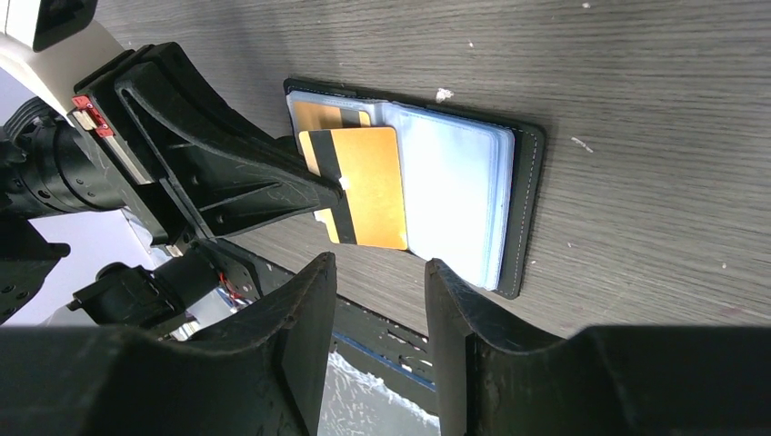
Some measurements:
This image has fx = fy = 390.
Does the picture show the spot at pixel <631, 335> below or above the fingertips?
In the picture, the spot at pixel <631, 335> is below the fingertips.
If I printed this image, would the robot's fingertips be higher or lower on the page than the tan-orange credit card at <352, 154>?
In the image, the robot's fingertips appear lower than the tan-orange credit card at <352, 154>.
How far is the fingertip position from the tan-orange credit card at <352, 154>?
It measures 89 mm.
